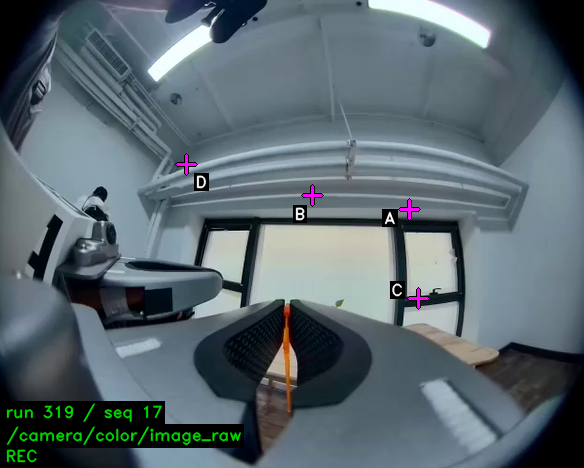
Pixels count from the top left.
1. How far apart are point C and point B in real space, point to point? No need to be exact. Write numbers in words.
one hundred fifty-five centimetres
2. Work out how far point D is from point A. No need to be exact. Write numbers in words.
three hundred twenty-six centimetres
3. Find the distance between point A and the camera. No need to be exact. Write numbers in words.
one hundred fourteen centimetres
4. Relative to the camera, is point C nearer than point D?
yes
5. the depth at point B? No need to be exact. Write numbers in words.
one hundred forty-one centimetres
